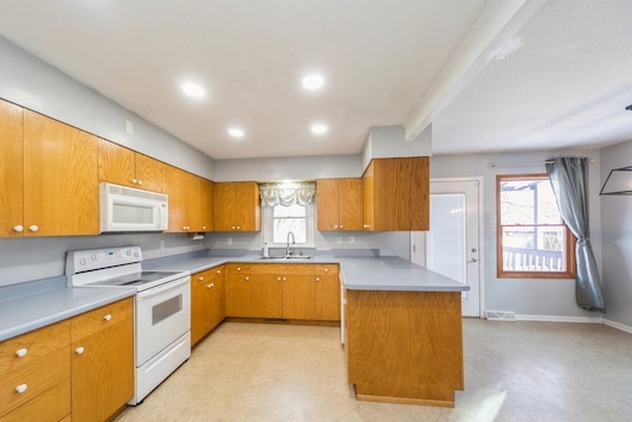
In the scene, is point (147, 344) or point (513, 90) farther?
point (513, 90)

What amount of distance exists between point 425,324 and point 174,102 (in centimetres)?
280

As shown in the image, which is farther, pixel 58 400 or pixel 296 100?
pixel 296 100

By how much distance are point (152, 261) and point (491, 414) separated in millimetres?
3507

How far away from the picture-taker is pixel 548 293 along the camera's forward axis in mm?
4146

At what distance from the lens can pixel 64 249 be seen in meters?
1.93

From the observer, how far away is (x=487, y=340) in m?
3.37

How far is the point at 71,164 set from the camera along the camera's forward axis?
1753 millimetres

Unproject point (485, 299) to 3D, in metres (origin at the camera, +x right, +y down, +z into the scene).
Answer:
(2.53, 1.36, 4.19)

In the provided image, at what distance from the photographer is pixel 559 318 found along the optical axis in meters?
4.10

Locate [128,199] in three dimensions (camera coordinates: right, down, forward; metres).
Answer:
(-1.69, -0.09, 2.21)

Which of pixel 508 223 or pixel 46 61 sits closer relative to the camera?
pixel 46 61

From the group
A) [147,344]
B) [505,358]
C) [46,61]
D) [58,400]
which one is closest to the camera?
[58,400]

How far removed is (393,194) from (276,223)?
2.10 meters

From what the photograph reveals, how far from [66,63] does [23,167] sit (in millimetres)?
760

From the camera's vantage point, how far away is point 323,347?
2.97 meters

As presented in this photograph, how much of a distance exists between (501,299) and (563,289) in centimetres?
84

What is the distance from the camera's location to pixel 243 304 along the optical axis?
369 centimetres

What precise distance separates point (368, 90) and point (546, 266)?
4.01 metres

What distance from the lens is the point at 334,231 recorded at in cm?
425

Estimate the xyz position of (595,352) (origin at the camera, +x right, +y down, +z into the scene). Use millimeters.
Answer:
(3037, 1569, 3115)

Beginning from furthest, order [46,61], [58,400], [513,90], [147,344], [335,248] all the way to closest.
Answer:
[335,248]
[513,90]
[147,344]
[46,61]
[58,400]

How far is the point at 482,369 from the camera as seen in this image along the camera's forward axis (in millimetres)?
2689
